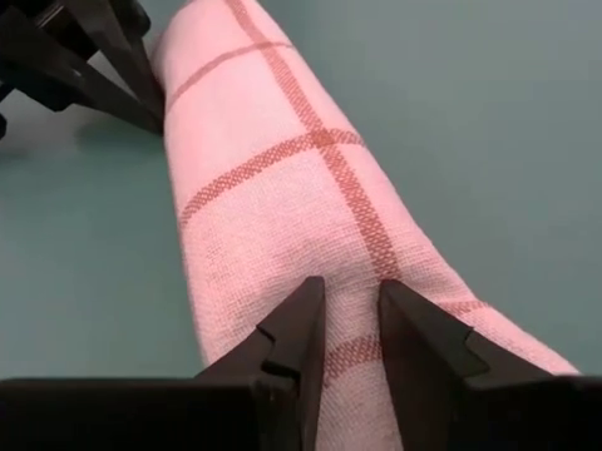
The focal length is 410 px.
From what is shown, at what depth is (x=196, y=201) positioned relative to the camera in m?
0.127

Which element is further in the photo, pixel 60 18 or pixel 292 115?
pixel 60 18

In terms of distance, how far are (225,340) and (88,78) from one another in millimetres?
140

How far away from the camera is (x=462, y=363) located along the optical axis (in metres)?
0.061

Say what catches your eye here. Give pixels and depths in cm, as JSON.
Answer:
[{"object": "cloth", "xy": [345, 318], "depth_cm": 9.9}]

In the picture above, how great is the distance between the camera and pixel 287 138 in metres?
0.125

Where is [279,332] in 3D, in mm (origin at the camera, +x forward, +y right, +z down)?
(72, -4, 19)

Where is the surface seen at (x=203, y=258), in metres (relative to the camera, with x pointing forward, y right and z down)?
(0.117, -0.028, 0.010)

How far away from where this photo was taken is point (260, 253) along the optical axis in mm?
111

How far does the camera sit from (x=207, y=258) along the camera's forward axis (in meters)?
0.117

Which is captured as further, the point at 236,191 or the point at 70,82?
the point at 70,82

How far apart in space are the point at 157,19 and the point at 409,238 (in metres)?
0.213

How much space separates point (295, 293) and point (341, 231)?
0.077ft

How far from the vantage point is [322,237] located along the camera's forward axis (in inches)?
4.21

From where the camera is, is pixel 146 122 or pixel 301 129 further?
pixel 146 122

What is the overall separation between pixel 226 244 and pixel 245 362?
57 mm

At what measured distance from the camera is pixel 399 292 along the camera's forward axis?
3.65 inches

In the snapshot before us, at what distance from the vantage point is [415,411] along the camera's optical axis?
7.9 centimetres
